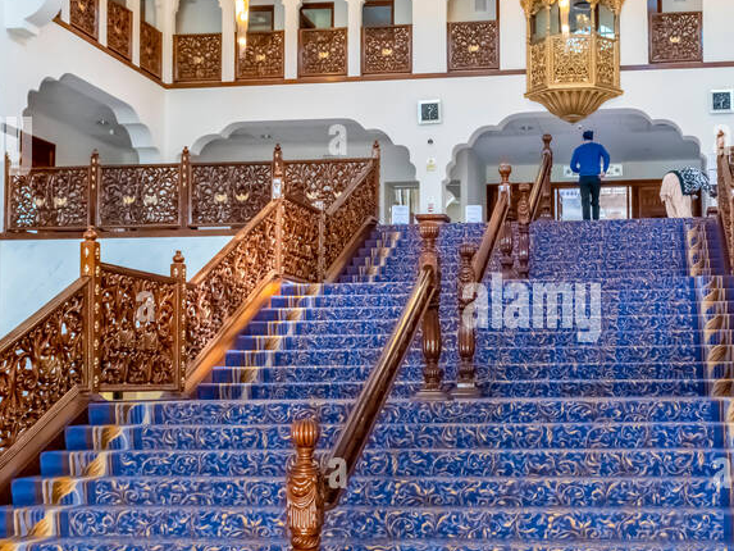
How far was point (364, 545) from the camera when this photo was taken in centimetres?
490

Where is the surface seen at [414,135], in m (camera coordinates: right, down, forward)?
(0.69, -1.92, 14.83)

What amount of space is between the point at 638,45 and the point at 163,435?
32.7 ft

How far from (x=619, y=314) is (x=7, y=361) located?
4.51 metres

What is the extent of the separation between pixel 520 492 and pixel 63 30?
382 inches

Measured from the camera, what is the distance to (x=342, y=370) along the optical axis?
24.6 feet

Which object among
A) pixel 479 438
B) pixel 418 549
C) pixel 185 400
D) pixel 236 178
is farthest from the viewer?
pixel 236 178

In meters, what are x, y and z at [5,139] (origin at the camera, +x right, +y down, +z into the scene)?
(-3.73, -1.39, 11.97)

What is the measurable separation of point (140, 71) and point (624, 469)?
1115 centimetres

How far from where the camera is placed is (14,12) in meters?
12.1

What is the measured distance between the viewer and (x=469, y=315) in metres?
6.74

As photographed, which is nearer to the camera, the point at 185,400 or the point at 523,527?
the point at 523,527

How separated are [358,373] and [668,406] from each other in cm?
237

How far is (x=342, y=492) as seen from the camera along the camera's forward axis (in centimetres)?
464

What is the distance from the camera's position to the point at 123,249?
11925 mm

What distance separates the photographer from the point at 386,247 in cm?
1140

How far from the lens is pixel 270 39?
15607 millimetres

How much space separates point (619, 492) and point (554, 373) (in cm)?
211

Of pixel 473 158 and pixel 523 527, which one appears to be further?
pixel 473 158

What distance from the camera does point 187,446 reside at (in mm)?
6302

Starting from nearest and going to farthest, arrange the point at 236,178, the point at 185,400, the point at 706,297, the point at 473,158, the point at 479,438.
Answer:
the point at 479,438
the point at 185,400
the point at 706,297
the point at 236,178
the point at 473,158

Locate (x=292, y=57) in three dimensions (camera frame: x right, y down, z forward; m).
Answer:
(-0.98, -3.04, 15.47)
